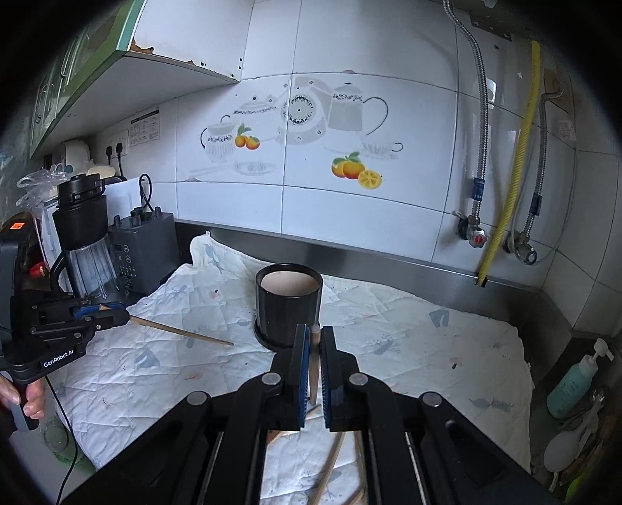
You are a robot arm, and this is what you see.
What depth would a depth sensor at the camera report for the surface at x=178, y=146 (centimetres)?
50.6 cm.
Check whether the distance from the camera to the surface at x=219, y=196 is below 100 cm.
Yes.
From the camera's point of view, which is nearer: the surface at x=350, y=152 or the surface at x=200, y=176?
The surface at x=350, y=152.
What distance separates the surface at x=328, y=315 from the camera (centimetres)?
46.3 cm.
